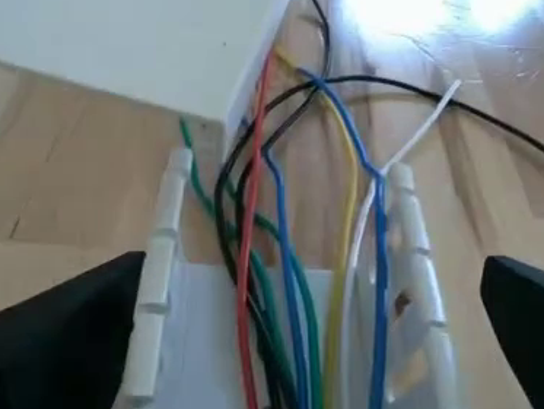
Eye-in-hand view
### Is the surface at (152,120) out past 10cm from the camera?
Yep

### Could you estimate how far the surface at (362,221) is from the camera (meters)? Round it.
0.15

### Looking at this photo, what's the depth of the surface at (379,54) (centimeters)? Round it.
21

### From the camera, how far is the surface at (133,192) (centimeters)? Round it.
15

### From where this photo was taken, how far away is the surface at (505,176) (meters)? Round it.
0.17

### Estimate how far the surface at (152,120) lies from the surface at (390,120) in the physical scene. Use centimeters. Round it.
9

